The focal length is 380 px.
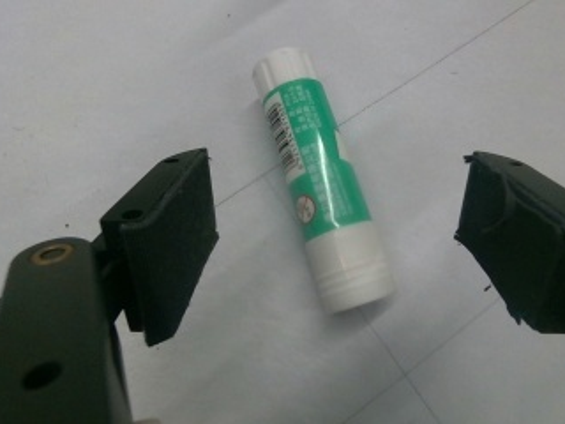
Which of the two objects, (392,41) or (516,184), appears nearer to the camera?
(516,184)

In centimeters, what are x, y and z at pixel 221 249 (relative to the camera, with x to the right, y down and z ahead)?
(-2.3, 1.5, 15.1)

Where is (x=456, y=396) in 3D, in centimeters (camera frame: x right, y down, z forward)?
(6.2, 6.6, 13.2)

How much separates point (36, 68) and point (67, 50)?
0.050ft

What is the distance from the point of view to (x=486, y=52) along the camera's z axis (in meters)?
0.163

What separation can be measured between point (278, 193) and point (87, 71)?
0.101 m

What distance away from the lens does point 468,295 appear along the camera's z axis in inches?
5.49

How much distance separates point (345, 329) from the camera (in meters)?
0.140

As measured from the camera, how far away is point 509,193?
8.5cm

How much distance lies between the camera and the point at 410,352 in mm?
136

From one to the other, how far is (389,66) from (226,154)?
80 mm

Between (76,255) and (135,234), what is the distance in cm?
1.2

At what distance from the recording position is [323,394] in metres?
0.135

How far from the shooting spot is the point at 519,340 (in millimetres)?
134

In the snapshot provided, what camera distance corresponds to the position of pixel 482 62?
0.530 feet

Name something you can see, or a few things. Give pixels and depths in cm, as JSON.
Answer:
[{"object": "glue stick", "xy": [320, 177], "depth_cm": 12.9}]

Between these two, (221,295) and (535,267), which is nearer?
(535,267)

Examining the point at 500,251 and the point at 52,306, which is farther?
the point at 500,251
